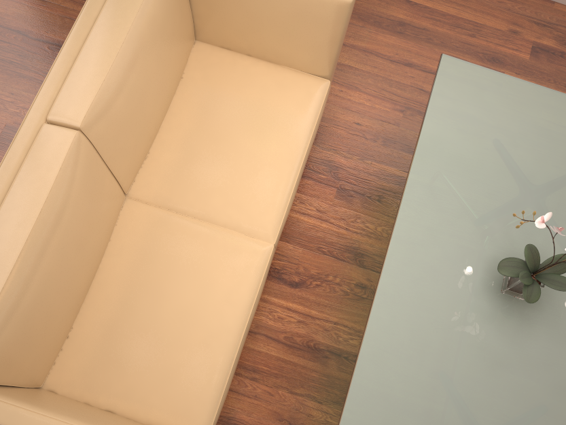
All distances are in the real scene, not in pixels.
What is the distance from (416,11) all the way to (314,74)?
1002 millimetres

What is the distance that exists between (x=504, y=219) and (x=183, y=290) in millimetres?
1185

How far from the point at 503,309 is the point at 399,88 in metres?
1.38

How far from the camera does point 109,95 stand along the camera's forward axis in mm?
1955

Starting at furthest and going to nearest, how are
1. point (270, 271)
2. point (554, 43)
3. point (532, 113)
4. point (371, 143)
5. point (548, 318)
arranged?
point (554, 43) > point (371, 143) > point (270, 271) > point (532, 113) > point (548, 318)

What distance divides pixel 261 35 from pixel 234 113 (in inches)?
12.8

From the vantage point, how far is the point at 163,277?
213 cm

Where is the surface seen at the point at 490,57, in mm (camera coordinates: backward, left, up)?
(-3157, -1060, 787)

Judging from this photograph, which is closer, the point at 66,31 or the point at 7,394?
the point at 7,394

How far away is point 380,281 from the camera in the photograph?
205 cm

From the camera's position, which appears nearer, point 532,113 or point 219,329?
point 219,329

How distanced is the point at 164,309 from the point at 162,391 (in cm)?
28

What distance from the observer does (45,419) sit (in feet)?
5.14

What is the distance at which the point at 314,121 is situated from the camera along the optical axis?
8.02 ft

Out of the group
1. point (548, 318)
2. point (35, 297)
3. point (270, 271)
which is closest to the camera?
point (35, 297)

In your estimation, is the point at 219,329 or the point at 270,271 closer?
the point at 219,329

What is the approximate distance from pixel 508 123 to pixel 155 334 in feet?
5.05

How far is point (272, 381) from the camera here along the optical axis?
243 cm

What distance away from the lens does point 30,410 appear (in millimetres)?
1575

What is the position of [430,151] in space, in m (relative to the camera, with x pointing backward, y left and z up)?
(-2.26, -0.55, 0.22)

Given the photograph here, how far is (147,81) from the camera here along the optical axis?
2.15 meters

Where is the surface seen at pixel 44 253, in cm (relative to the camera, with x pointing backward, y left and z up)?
(-177, 71, -12)

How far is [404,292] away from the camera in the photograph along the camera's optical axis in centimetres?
204
